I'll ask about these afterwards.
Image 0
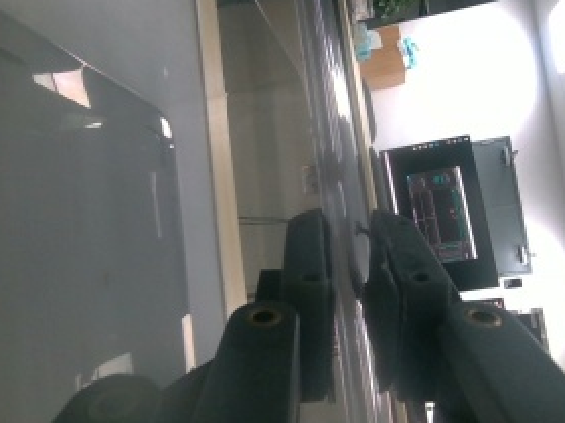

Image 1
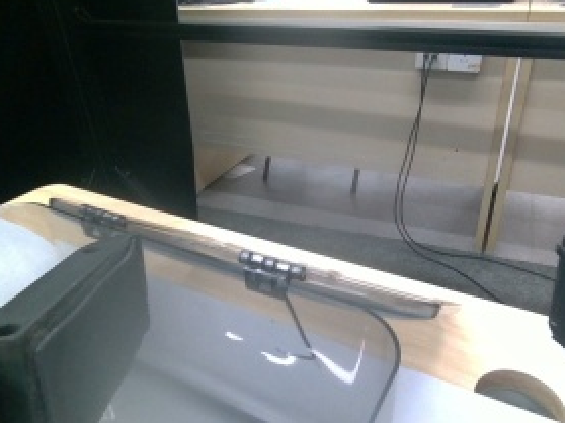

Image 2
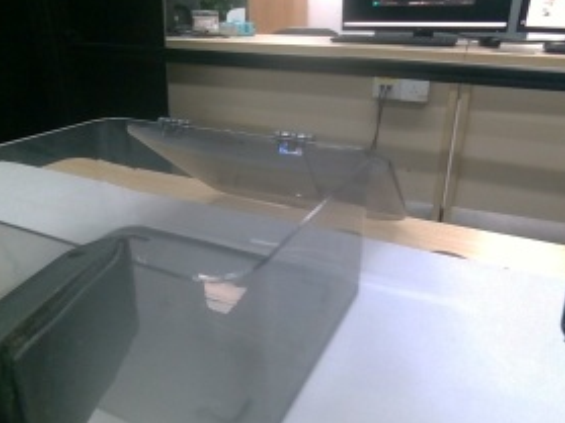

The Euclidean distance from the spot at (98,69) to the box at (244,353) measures 1.428 metres.
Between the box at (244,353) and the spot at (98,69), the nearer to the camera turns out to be the box at (244,353).
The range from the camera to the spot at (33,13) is 1.333 metres.
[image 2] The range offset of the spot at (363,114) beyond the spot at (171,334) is 1.263 metres.
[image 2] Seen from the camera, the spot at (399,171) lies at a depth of 1.472 metres.
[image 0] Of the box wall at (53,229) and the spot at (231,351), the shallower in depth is the spot at (231,351).
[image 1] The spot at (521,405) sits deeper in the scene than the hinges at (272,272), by 0.069 metres.
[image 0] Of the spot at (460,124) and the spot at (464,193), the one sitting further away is the spot at (460,124).
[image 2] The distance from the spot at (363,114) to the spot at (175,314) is 1.355 metres.
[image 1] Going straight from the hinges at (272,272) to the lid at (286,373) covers 0.095 metres.
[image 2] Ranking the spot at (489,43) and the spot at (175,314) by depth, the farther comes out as the spot at (489,43).
